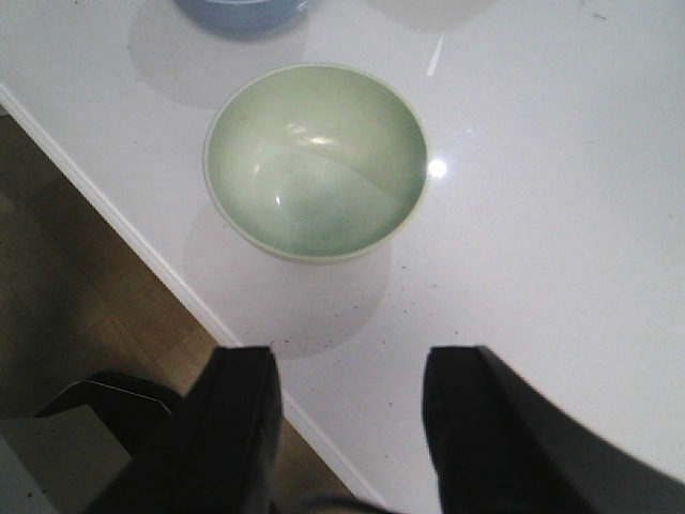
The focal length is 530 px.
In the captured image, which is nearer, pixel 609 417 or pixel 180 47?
pixel 609 417

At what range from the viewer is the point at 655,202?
0.379 meters

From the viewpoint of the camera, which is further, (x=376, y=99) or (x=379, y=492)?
(x=376, y=99)

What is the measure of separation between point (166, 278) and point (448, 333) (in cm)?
18.5

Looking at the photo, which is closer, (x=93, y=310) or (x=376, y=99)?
(x=376, y=99)

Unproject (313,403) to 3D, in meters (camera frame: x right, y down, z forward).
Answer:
(-0.015, 0.094, 0.315)

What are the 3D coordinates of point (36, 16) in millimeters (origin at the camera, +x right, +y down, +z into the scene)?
(-235, -177, 413)

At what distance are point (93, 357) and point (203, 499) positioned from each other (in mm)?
1213

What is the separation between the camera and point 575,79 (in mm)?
418

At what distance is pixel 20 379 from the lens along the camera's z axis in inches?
44.28

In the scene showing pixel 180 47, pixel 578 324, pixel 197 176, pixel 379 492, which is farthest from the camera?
pixel 180 47

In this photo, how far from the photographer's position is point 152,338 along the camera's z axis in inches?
46.06

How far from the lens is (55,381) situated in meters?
1.126

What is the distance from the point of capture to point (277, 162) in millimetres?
350

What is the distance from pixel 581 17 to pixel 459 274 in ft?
0.853

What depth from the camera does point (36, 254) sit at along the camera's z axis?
4.041 ft

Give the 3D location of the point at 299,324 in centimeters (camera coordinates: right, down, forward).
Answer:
(-2.5, 5.1, 33.2)

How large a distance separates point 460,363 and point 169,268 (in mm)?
276

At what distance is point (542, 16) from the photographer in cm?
44.2

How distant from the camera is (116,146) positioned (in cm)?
37.4

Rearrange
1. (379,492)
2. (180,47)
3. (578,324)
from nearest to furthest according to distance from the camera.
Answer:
1. (379,492)
2. (578,324)
3. (180,47)

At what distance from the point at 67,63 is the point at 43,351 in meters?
0.943

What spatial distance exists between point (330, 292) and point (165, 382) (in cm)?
91.5
